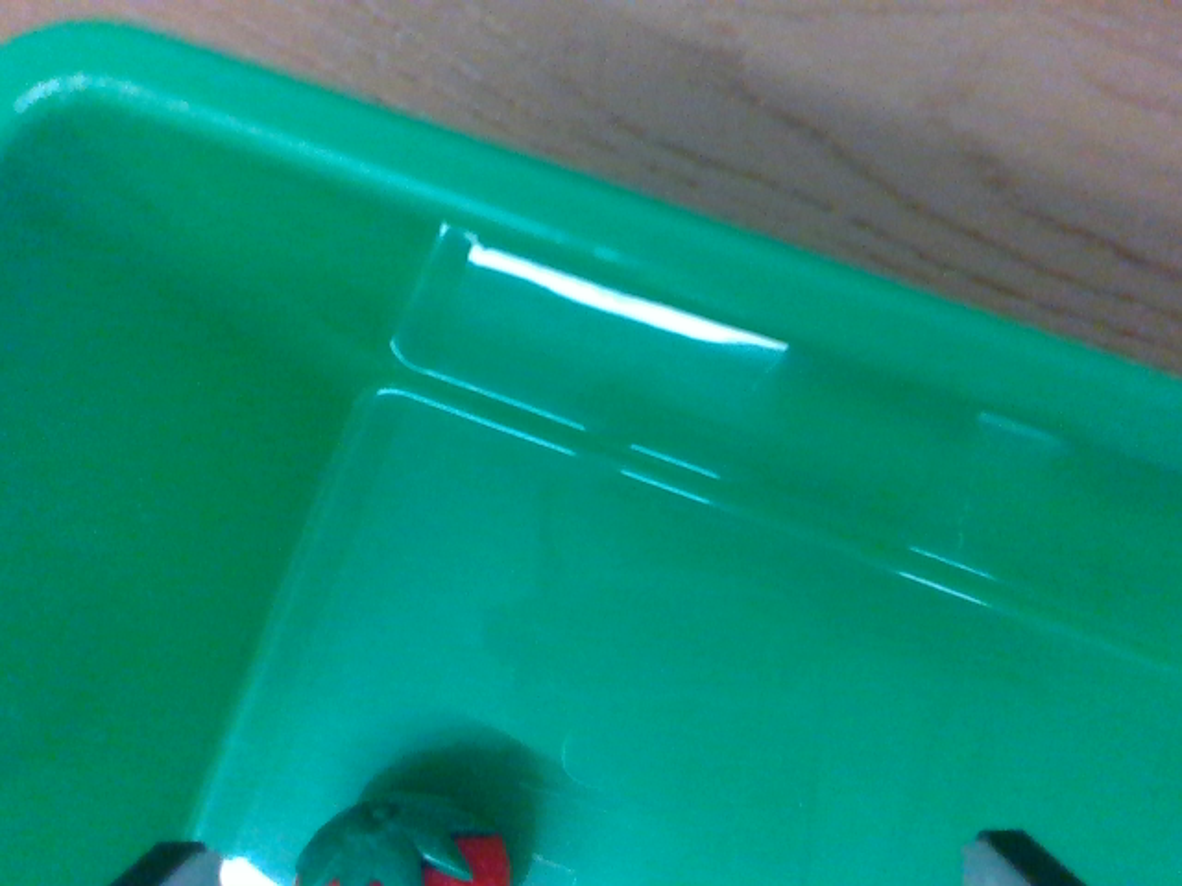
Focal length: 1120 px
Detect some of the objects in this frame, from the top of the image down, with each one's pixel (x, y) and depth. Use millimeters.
- green plastic bin: [342, 442], 272 mm
- red strawberry: [388, 838], 234 mm

